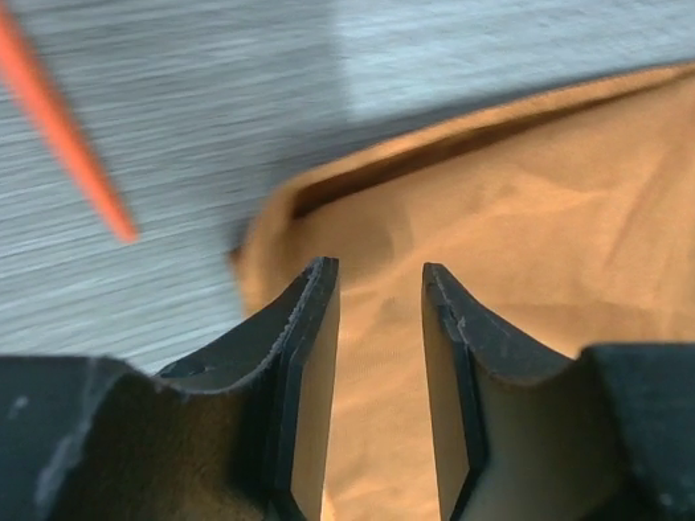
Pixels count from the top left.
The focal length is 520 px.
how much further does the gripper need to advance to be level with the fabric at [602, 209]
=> 0.061 metres
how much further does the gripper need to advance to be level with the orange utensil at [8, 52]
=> 0.038 metres
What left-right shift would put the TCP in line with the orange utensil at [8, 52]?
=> 0.098 metres left
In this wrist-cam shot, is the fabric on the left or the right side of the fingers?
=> right
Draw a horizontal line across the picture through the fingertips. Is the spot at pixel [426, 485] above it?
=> no
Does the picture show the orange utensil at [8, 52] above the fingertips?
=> yes
